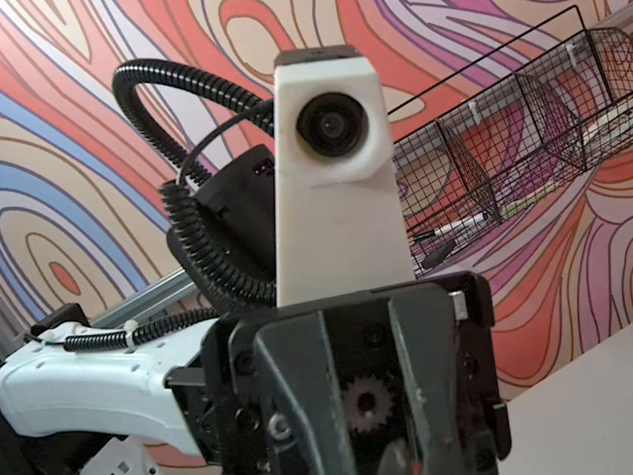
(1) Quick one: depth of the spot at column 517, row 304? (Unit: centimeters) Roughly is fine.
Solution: Estimated at 73 centimeters.
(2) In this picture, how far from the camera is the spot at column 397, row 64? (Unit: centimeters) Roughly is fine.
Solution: 64 centimeters.
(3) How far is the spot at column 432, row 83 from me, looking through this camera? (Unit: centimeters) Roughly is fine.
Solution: About 65 centimeters.
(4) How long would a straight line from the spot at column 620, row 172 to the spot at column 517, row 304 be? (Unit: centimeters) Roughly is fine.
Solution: I get 24 centimeters.
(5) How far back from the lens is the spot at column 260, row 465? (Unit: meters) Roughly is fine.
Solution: Somewhere near 0.19 meters.
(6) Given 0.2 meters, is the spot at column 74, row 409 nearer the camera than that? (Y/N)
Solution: N.
